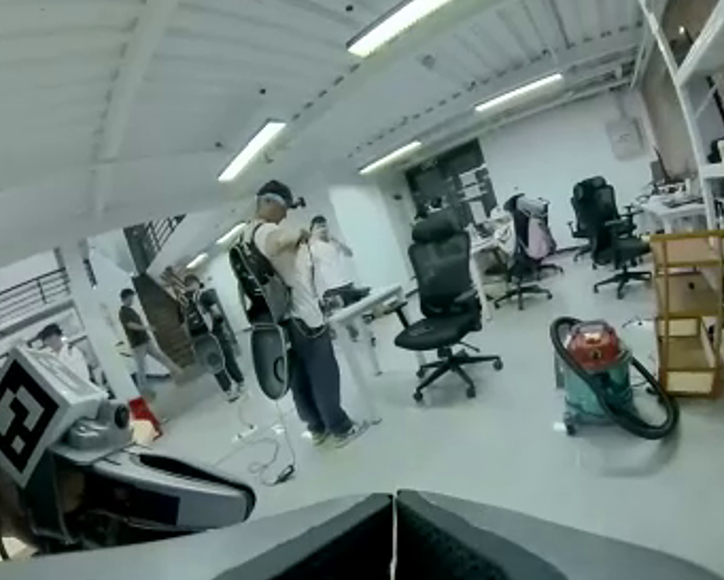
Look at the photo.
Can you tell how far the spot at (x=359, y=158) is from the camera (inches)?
219.4 in
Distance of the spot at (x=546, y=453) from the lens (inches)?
46.5 in
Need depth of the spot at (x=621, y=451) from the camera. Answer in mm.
983 mm
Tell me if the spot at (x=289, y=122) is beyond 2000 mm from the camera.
yes
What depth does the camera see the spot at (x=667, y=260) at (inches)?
39.2 in
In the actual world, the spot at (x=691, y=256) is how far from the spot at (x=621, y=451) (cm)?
88.3 cm
